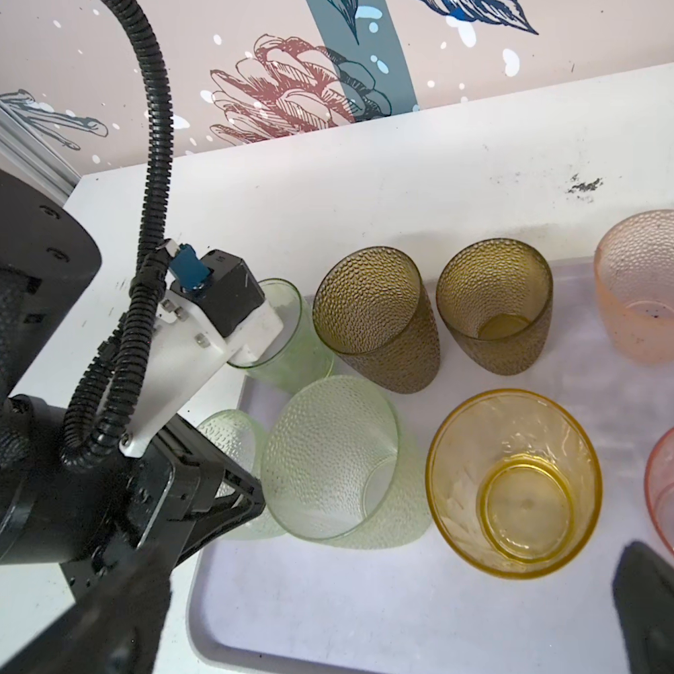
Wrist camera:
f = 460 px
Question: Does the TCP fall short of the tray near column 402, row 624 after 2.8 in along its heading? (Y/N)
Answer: Y

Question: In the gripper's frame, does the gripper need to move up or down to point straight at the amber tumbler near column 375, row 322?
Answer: down

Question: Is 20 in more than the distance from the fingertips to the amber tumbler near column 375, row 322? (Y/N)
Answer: Y

